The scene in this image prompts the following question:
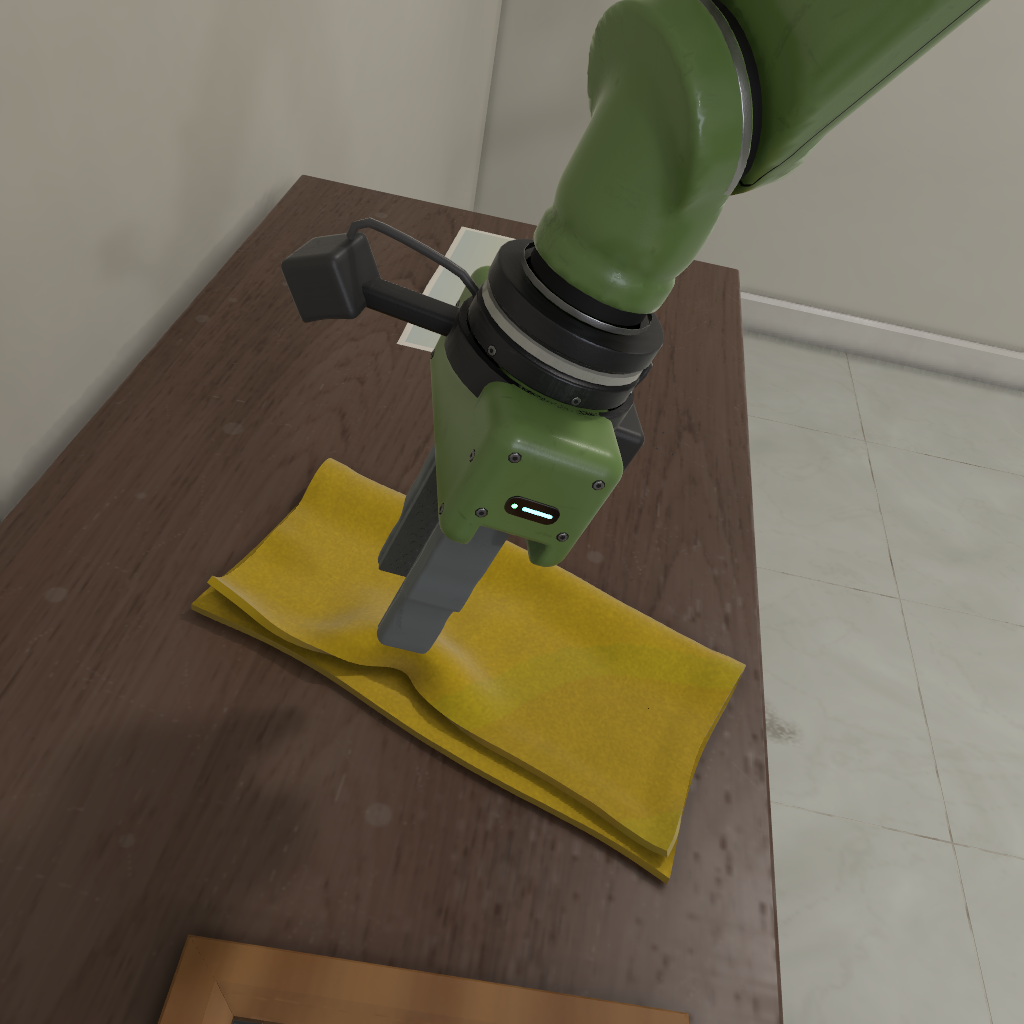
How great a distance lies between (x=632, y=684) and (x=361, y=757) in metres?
0.14

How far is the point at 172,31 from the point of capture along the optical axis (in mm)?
637

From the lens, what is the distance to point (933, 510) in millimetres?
2046

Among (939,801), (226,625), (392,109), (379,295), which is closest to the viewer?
(379,295)

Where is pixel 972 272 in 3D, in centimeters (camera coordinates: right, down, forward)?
(110.9, -57.7, 234.0)

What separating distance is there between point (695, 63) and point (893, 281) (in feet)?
7.72

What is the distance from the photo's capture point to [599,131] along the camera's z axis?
285mm

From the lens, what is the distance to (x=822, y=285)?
2419 millimetres

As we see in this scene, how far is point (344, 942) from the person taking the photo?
15.05 inches

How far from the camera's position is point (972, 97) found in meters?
2.10

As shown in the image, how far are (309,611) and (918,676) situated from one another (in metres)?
1.44

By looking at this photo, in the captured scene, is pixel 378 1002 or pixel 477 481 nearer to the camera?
pixel 477 481

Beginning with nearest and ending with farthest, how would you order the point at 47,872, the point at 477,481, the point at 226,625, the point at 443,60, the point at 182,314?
1. the point at 477,481
2. the point at 47,872
3. the point at 226,625
4. the point at 182,314
5. the point at 443,60

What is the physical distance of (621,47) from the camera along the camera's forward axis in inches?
10.81

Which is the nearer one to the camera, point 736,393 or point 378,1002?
point 378,1002

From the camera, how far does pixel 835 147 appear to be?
2.21 metres

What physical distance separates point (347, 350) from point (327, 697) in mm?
309

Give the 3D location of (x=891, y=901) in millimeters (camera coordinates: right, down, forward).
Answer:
(522, 536, 1337)

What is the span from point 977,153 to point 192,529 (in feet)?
7.18

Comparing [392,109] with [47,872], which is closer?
[47,872]

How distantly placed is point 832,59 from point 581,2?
6.904 ft

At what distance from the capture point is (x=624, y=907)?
412 millimetres

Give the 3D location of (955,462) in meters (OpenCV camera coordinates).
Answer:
(1.004, -0.112, 2.199)
